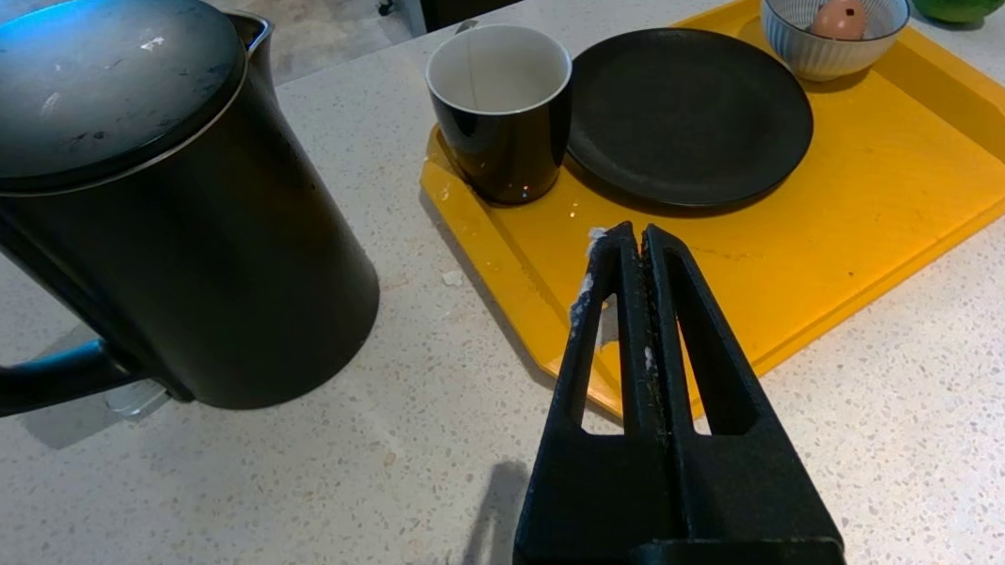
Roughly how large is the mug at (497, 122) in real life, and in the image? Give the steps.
Actual size ≈ 11.8 cm
Opposite edges: (496, 203), (500, 24)
Size in pixels = √((500 − 496)² + (203 − 24)²) = 179 px
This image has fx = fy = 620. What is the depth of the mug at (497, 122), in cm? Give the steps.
Distance = focal length × actual size / size in pixels = 620 × 11.8 / 179 = 40.9 cm
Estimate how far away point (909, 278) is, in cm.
41.3
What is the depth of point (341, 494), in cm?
32.8
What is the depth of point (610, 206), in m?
0.44
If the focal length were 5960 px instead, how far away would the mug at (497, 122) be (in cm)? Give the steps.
Distance = focal length × actual size / size in pixels = 5960 × 11.8 / 179 = 392.9 cm
